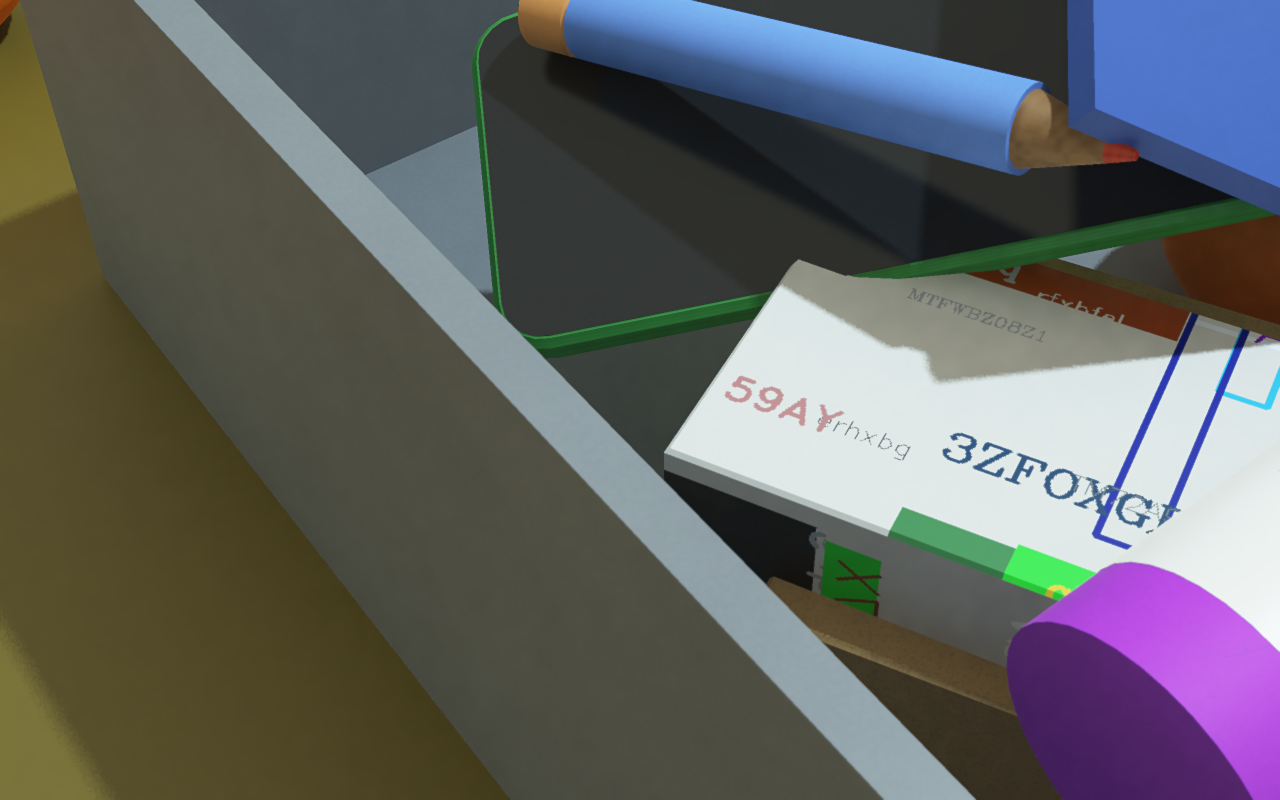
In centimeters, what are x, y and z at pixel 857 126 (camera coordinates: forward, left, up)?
(32.9, -3.8, 4.8)

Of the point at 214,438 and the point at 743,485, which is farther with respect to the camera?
the point at 214,438

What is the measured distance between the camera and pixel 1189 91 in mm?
308

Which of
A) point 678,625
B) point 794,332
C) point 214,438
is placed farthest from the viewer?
point 214,438

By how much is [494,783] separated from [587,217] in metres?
0.110

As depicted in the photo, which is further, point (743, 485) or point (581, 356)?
point (581, 356)

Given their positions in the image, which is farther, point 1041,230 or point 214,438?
point 214,438

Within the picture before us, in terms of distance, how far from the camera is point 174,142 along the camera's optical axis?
1.116ft

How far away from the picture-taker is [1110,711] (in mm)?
247

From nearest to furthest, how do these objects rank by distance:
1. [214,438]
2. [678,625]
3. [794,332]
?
[678,625]
[794,332]
[214,438]

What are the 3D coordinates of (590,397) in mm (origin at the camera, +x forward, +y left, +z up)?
(416, 11, 1)

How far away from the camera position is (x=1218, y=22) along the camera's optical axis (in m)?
0.319

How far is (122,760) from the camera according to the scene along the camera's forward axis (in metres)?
0.356

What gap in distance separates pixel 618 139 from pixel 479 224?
95mm

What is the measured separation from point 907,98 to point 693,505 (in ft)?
0.260

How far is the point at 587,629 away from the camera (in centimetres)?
26.9

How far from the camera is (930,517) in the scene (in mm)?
308

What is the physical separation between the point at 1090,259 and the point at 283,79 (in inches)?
7.70

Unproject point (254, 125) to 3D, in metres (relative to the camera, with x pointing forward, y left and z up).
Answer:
(0.296, 0.061, 0.044)

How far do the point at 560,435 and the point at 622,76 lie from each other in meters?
0.143

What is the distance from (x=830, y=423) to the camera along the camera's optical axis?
1.058ft

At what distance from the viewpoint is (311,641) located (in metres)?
0.374
